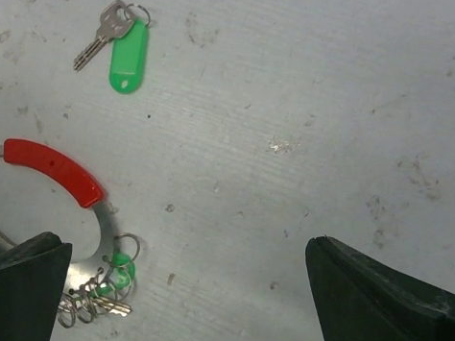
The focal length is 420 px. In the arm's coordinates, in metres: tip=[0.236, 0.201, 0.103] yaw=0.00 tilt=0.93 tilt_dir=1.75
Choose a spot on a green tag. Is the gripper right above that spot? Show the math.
Green tag: pixel (127, 65)
Where the gripper would land: (227, 226)
Gap right in the picture ≈ -0.064 m
Gap up in the picture ≈ 0.101 m
Picture right, in the arm's axes = (cos(yaw), sin(yaw)) = (cos(0.00), sin(0.00)) = (1.000, 0.000)
Picture up, in the arm's axes = (-sin(yaw), cos(yaw)) = (0.000, 1.000)
Move = gap right · picture right + gap up · picture up = -0.064 · (1.000, 0.000) + 0.101 · (0.000, 1.000) = (-0.064, 0.101) m
Target = tip + move = (0.236, 0.201) + (-0.064, 0.101) = (0.172, 0.302) m
Length of the move = √((-0.064)² + 0.101²) = 0.120 m
Lined up (within 0.02 m)? 0.120 ≥ 0.02, so no
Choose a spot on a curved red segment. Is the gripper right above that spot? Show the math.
Curved red segment: pixel (28, 154)
Where the gripper would land: (227, 226)
Gap right in the picture ≈ -0.133 m
Gap up in the picture ≈ 0.046 m
Picture right, in the arm's axes = (cos(yaw), sin(yaw)) = (cos(0.00), sin(0.00)) = (1.000, 0.000)
Picture up, in the arm's axes = (-sin(yaw), cos(yaw)) = (0.000, 1.000)
Move = gap right · picture right + gap up · picture up = -0.133 · (1.000, 0.000) + 0.046 · (0.000, 1.000) = (-0.133, 0.046) m
Target = tip + move = (0.236, 0.201) + (-0.133, 0.046) = (0.103, 0.247) m
Length of the move = √((-0.133)² + 0.046²) = 0.141 m
Lined up (within 0.02 m)? 0.141 ≥ 0.02, so no
